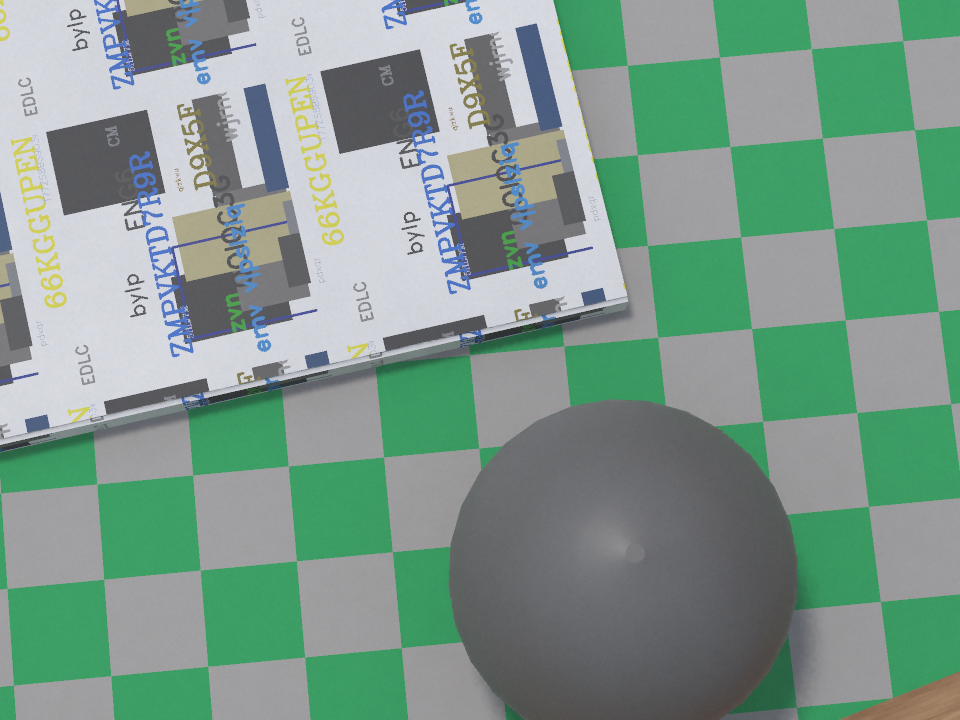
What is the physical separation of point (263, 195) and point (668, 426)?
0.347 feet

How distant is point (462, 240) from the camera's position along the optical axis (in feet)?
1.843

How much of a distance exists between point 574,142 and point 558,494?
96 mm

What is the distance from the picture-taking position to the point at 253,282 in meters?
0.559

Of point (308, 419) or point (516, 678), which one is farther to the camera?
point (308, 419)

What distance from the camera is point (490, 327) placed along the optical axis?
559mm

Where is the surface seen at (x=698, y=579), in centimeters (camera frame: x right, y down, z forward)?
(3.9, 3.9, 49.4)

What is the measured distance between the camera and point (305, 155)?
0.565 meters

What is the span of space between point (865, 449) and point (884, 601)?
0.103ft

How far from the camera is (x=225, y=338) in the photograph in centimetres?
55.7

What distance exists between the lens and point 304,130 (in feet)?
1.856

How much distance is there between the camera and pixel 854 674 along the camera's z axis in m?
0.556

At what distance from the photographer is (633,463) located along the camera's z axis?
500 mm

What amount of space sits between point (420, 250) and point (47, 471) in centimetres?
8.8

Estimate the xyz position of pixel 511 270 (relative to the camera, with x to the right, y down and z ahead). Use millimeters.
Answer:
(6, -18, 561)

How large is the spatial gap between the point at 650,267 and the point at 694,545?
0.093m

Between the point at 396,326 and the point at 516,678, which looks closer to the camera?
the point at 516,678

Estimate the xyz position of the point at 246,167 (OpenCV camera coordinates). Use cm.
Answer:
(-4.8, -4.0, 56.4)

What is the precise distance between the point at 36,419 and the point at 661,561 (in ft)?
0.453

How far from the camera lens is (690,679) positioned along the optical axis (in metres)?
0.499
